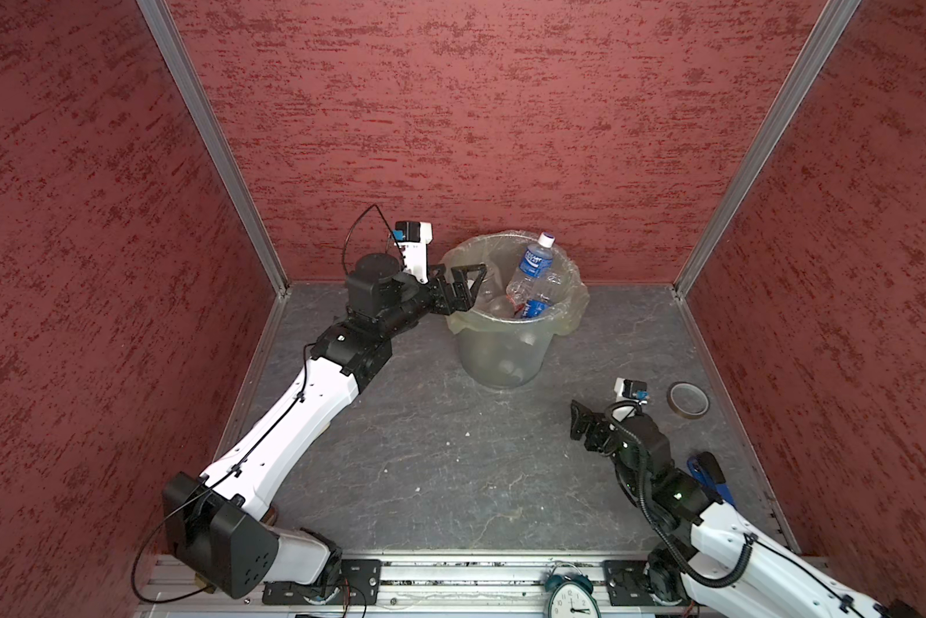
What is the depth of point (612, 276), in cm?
125.3
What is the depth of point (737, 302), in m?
1.033
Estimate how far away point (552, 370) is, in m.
1.054
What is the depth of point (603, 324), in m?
1.154
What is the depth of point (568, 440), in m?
0.939
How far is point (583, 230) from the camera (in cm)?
111.4
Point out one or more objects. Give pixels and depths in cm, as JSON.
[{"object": "blue box cutter", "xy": [705, 466], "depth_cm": 85.4}, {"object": "tape roll", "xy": [688, 399], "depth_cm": 100.3}]
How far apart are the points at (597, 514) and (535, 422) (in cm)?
22.4
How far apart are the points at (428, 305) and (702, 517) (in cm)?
47.8
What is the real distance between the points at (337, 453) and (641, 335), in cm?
82.4
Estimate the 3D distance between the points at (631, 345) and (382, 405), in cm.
66.0
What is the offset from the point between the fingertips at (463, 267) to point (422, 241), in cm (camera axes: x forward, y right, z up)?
-8.8, -6.0, 2.6
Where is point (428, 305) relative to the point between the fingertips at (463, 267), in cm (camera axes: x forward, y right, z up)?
-7.9, -5.2, -6.7
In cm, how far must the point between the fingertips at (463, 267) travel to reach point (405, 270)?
12.3
